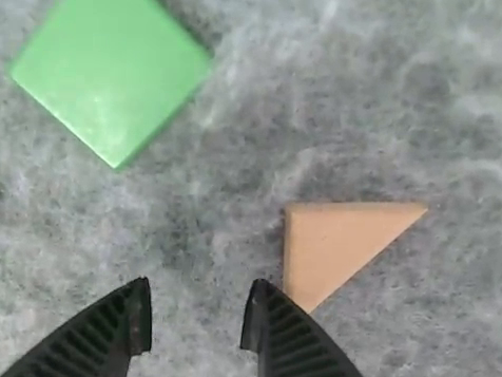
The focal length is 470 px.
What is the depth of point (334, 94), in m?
0.120
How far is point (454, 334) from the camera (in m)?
0.141
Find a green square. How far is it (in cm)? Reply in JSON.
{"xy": [109, 63], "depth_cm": 10.8}
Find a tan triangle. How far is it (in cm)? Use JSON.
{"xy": [335, 245], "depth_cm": 12.3}
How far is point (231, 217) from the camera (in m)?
0.129
